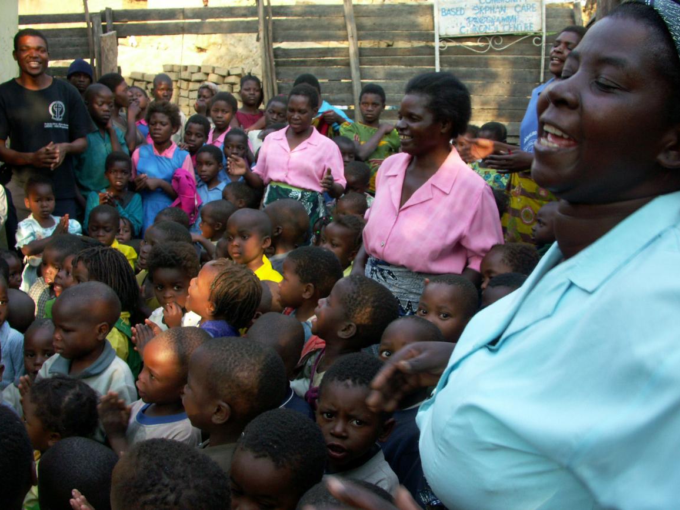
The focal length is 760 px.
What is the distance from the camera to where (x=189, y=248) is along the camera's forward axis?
4.49 m

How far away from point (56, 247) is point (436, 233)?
2.62 m

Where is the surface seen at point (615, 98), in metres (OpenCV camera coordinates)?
(0.43, -0.25, 1.20)

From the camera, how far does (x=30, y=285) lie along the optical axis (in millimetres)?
5467

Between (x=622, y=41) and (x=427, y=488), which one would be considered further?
(x=427, y=488)

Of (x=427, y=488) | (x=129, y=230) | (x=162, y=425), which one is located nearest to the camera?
(x=427, y=488)

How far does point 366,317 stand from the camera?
11.1ft

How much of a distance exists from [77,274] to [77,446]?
2058 mm

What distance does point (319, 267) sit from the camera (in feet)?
13.5

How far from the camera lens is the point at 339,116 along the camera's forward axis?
8071 millimetres

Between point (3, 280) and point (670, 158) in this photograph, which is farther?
point (3, 280)

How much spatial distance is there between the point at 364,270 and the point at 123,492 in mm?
2291

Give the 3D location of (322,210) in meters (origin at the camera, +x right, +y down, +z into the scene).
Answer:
(-0.15, -0.36, 6.28)

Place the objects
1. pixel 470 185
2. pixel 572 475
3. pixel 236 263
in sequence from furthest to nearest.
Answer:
pixel 236 263 > pixel 470 185 > pixel 572 475

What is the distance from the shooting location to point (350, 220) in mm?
5222

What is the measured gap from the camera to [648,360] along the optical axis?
997 millimetres

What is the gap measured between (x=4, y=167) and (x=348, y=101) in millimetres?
5558

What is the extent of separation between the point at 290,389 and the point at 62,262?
245cm

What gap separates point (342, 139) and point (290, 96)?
108 cm

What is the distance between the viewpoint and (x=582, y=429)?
1041 millimetres

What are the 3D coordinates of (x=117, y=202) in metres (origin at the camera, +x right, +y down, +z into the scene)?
(-1.95, -0.46, 6.73)

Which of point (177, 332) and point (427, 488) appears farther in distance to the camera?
point (177, 332)

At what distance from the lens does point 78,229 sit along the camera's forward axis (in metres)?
6.08
